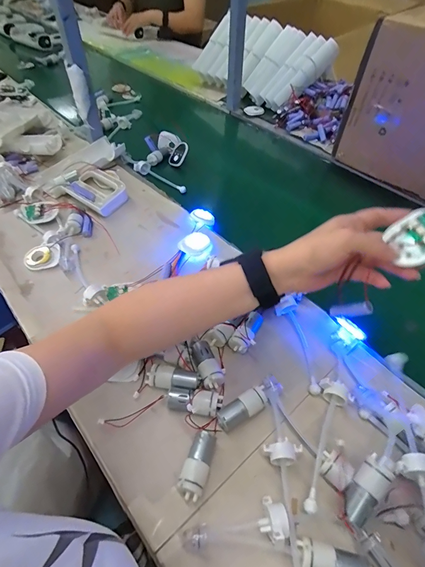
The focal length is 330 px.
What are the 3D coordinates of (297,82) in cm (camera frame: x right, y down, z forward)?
(23.5, -55.6, 90.2)

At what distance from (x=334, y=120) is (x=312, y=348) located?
70.2 centimetres

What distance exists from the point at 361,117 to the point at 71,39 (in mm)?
599

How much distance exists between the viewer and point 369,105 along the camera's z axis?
67.9 centimetres

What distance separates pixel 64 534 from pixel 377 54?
2.760 ft

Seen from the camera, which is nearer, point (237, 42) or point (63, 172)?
point (63, 172)

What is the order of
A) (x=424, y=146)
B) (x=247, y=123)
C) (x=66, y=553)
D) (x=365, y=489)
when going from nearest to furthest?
(x=66, y=553)
(x=365, y=489)
(x=424, y=146)
(x=247, y=123)

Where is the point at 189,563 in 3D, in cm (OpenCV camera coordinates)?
(-2.1, 24.9, 29.0)

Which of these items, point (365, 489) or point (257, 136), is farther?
point (257, 136)

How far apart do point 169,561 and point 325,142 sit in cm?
89.3

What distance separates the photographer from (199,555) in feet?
0.965

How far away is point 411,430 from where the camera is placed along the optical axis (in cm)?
34.1

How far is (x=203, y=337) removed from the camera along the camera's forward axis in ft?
1.439

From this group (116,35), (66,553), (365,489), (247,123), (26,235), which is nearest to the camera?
(66,553)

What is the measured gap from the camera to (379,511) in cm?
31.5

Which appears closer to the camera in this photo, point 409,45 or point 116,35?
point 409,45

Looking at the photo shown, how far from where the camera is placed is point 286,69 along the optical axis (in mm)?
937

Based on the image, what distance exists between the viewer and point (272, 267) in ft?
1.050

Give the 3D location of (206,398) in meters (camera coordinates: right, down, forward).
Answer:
(-0.006, 0.132, 0.373)

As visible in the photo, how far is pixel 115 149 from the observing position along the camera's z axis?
0.734m

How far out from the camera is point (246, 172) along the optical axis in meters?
1.247

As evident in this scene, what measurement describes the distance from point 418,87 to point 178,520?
783 mm

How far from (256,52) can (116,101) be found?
1.499 ft
